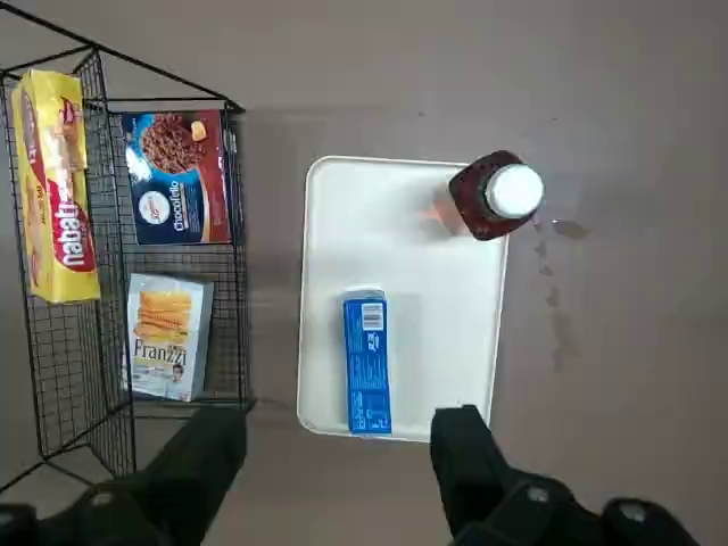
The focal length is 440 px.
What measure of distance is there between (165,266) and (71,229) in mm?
221

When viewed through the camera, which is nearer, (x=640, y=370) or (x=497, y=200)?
(x=497, y=200)

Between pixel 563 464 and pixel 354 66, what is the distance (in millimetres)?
609

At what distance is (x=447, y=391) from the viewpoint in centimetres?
60.4

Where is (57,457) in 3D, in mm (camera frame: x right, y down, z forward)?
(-456, 265, 641)

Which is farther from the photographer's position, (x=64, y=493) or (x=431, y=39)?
(x=64, y=493)

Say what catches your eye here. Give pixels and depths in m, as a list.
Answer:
- tray (432,341): 0.596 m
- shelves (67,377): 0.625 m
- white-and-orange packet (165,336): 0.560 m
- Oreo cookies (365,364): 0.547 m
- yellow packet (51,188): 0.370 m

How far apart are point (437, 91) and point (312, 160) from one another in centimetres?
18.2

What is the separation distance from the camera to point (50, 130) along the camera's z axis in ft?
1.20

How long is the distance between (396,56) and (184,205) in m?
0.32

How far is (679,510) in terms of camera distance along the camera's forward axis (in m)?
0.61

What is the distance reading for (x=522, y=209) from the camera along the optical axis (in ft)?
1.08

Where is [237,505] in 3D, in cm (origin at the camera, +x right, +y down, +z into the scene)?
(-19.1, 33.4, 64.0)

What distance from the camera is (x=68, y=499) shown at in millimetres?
649

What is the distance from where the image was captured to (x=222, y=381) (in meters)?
0.62

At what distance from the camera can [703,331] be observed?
58.2 centimetres

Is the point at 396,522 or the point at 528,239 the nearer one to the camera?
the point at 528,239

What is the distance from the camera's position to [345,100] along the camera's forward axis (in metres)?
0.56
